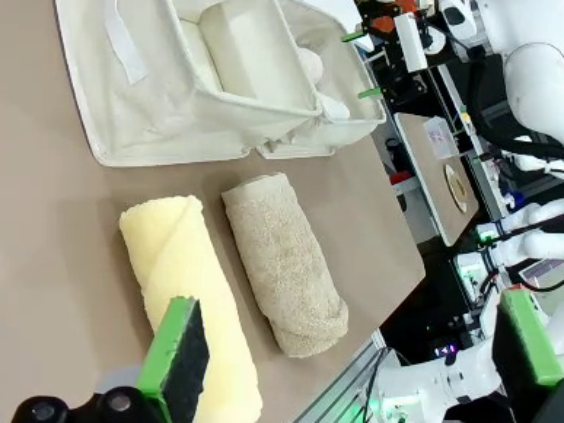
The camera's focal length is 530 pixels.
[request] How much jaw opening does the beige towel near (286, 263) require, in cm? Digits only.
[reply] 8.8
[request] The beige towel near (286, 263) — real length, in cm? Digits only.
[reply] 20.7
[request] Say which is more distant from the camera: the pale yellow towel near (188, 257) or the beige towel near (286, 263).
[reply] beige towel
